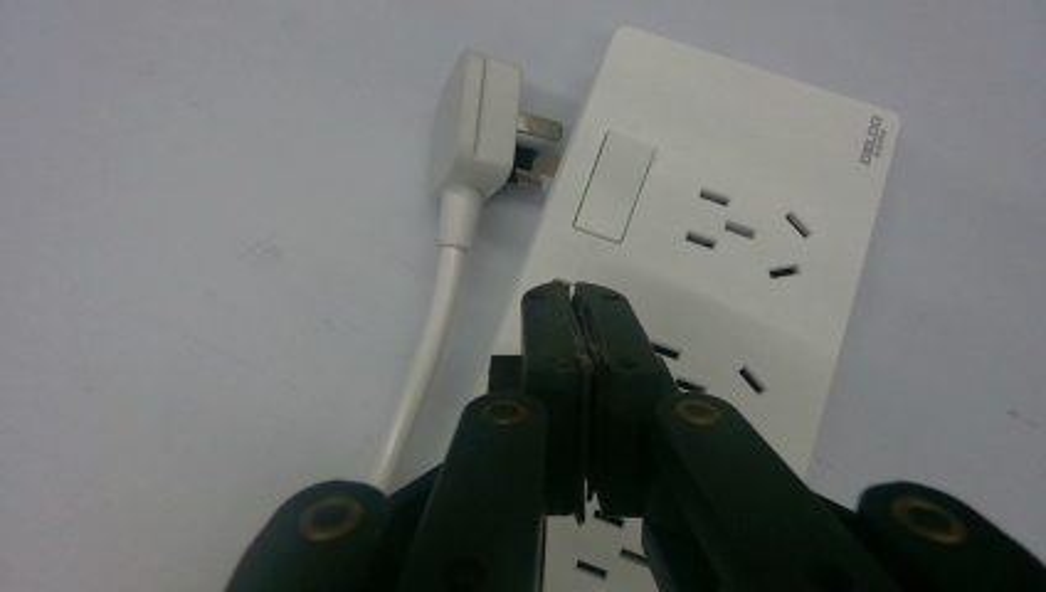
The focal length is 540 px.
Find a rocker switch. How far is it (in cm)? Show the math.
Location: (615, 188)
Edges: (596, 236), (631, 139)
Size in pixels = √((631 - 596)² + (236 - 139)²) = 103 px
Real size ≈ 2.9 cm
Distance = focal length × real size / size in pixels = 540 × 2.9 / 103 = 15.2 cm
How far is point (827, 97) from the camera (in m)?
0.148
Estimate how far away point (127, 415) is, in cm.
16.1
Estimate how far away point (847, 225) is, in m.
0.142
